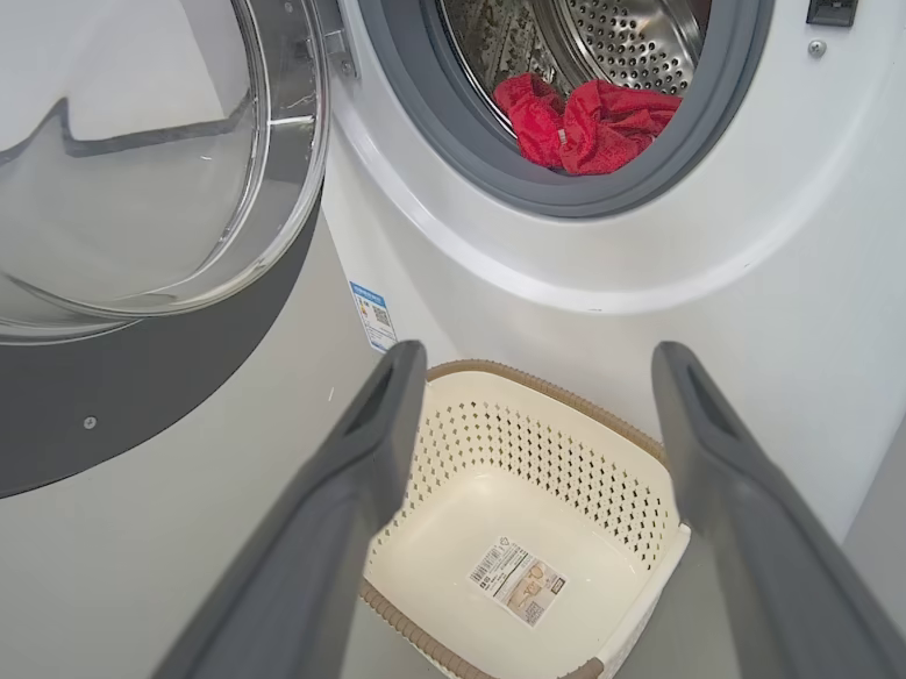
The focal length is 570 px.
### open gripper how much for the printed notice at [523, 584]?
The breadth of the printed notice at [523, 584] is about 5.3 cm.

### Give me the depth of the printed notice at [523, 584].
The estimated depth of the printed notice at [523, 584] from the camera is 54.6 cm.

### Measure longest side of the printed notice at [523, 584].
The length of the printed notice at [523, 584] is about 7.9 cm.

